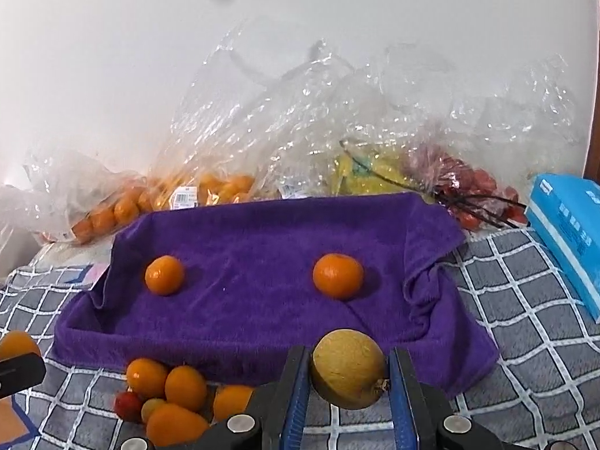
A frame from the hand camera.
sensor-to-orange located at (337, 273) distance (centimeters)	28.9
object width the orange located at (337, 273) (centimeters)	4.2
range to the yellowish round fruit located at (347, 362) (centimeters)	11.0
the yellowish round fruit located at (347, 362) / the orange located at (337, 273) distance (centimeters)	18.1
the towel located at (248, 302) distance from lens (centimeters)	31.1
